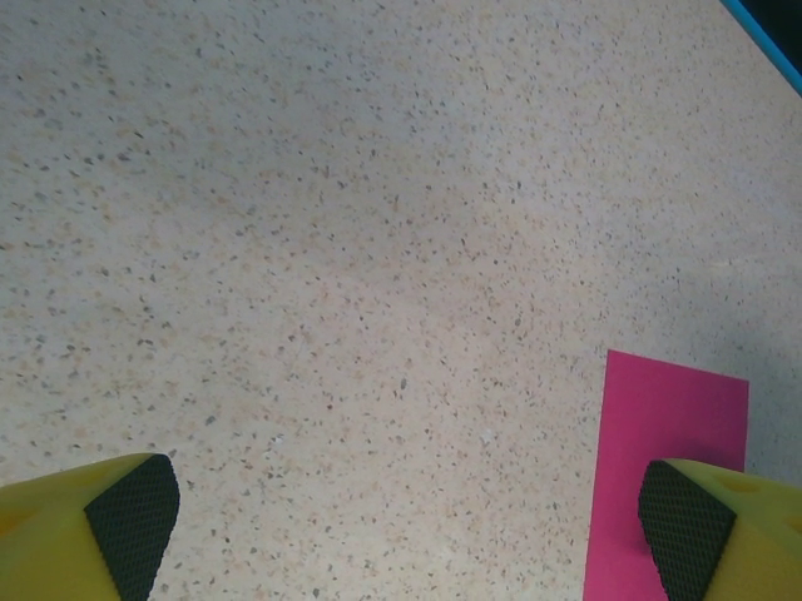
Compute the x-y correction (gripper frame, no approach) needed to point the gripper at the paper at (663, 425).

190 millimetres right, 174 millimetres down

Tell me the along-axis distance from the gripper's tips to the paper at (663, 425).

214 millimetres

